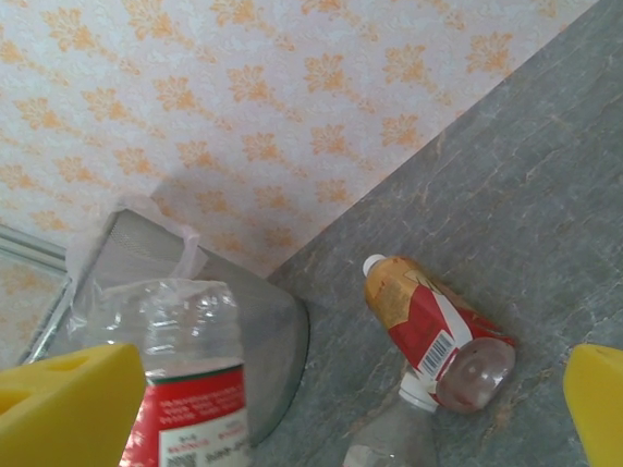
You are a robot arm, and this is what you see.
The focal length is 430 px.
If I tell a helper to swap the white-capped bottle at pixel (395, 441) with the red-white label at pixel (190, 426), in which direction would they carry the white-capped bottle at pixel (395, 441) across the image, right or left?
Left
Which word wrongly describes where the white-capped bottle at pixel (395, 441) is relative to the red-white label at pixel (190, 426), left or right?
Left
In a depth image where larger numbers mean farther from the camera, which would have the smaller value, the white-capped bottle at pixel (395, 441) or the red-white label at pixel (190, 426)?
The red-white label
